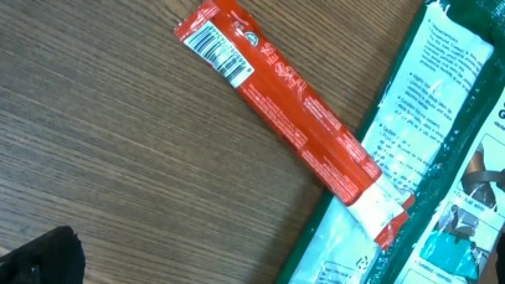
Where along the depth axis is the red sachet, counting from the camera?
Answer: about 19.9 cm
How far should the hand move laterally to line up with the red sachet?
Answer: left by 0.5 cm
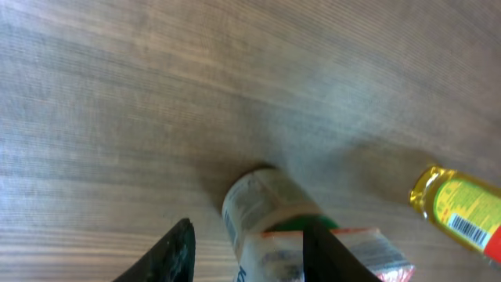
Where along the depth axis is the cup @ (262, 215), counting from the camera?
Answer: about 15.2 cm
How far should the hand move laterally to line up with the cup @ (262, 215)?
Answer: right by 0.8 cm
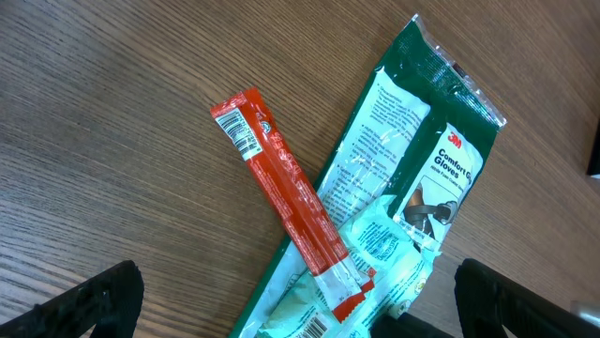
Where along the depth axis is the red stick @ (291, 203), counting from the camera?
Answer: about 19.1 cm
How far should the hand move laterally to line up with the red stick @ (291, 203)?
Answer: left by 0.6 cm
